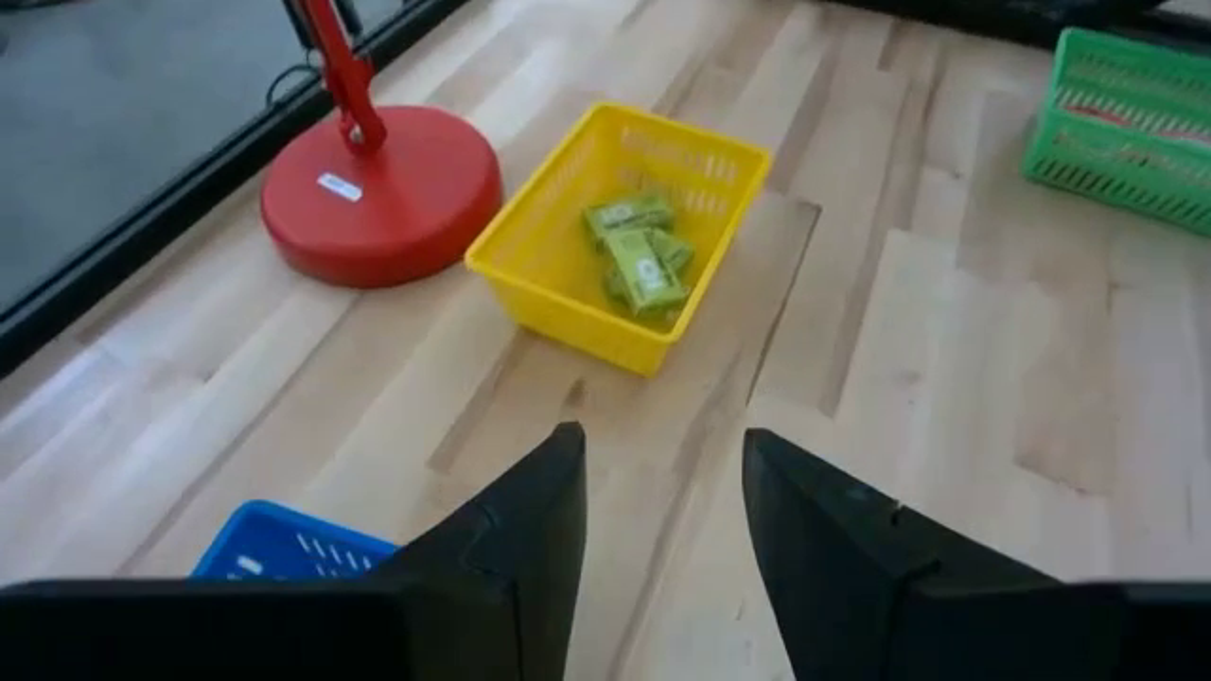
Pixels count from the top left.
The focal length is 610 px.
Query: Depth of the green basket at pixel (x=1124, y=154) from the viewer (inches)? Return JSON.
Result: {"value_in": 15.4}
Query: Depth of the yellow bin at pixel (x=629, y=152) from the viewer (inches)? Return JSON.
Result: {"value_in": 15.6}
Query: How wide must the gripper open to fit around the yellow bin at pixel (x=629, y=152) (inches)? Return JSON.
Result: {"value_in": 4.9}
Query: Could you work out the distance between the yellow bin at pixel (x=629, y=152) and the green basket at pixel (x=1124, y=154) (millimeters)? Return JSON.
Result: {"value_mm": 321}
